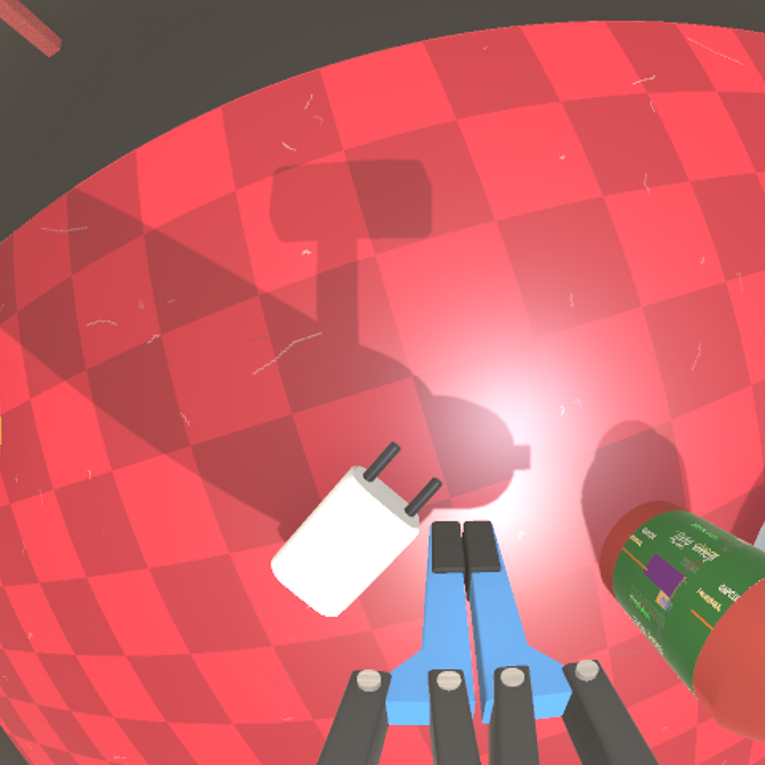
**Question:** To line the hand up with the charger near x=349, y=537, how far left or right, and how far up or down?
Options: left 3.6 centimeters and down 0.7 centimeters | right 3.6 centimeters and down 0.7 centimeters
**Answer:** left 3.6 centimeters and down 0.7 centimeters

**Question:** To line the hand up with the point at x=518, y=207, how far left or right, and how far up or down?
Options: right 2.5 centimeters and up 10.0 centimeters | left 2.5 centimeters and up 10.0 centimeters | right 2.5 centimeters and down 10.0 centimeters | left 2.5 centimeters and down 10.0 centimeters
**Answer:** right 2.5 centimeters and up 10.0 centimeters

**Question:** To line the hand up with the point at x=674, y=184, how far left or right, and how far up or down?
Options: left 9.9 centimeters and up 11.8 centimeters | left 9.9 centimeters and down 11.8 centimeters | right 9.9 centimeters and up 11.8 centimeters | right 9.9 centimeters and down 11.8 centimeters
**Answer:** right 9.9 centimeters and up 11.8 centimeters

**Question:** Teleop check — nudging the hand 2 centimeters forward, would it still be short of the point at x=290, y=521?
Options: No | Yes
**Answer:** Yes

